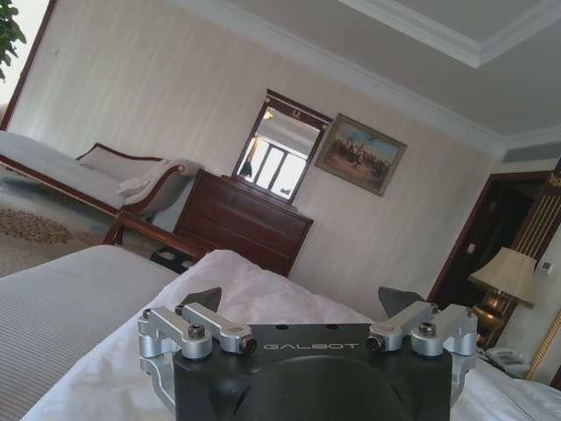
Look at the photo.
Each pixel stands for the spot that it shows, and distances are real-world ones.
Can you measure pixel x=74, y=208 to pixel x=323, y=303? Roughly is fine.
About 2.7 m.
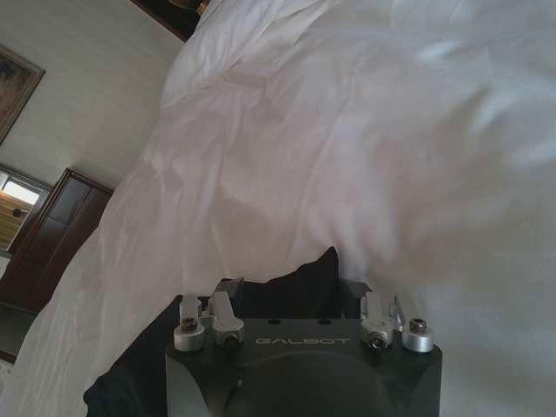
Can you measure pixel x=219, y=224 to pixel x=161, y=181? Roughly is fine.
About 0.4 m.
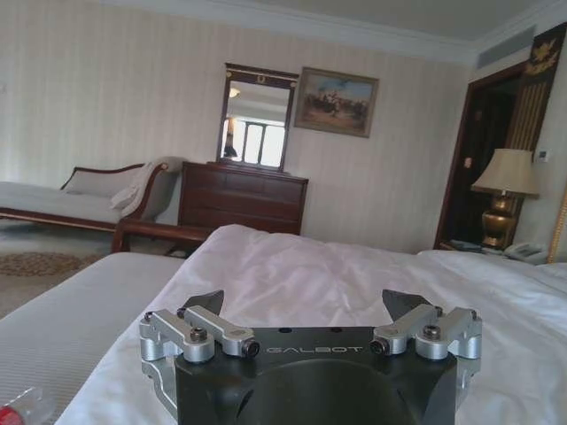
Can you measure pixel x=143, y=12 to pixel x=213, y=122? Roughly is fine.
About 1.2 m.
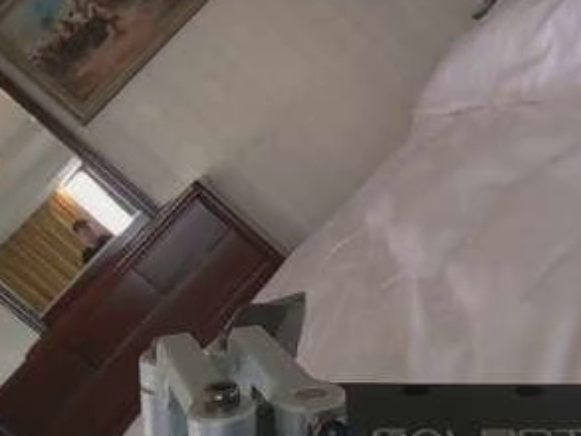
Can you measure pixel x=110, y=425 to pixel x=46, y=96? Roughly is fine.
About 1.4 m.
